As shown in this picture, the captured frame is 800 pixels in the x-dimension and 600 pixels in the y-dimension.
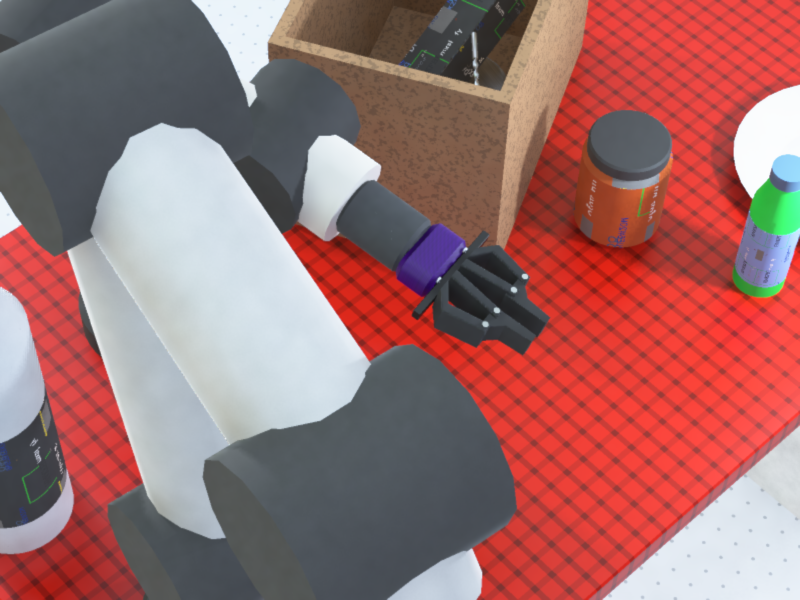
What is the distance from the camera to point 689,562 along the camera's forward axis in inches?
93.37

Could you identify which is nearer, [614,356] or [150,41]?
[150,41]

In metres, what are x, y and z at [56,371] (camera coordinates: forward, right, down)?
(1.447, -0.286, 0.060)

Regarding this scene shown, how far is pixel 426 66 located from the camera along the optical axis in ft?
5.070

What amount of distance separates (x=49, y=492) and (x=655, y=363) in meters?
0.511

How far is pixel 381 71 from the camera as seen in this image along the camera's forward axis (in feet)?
4.447

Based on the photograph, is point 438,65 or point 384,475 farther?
point 438,65

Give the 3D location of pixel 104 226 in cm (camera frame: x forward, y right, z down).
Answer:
(89.7, -15.3, -3.8)

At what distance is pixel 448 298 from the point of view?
1.209 metres

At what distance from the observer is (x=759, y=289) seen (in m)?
1.496

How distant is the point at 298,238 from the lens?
5.039 feet

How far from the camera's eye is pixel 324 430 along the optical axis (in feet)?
2.765

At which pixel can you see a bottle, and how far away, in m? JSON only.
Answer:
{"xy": [770, 231], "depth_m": 1.435}

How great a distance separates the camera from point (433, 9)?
66.75 inches

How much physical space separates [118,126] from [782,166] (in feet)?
2.254

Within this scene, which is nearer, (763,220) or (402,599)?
(402,599)

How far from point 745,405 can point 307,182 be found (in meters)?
0.447

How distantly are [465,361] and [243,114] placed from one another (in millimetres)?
573
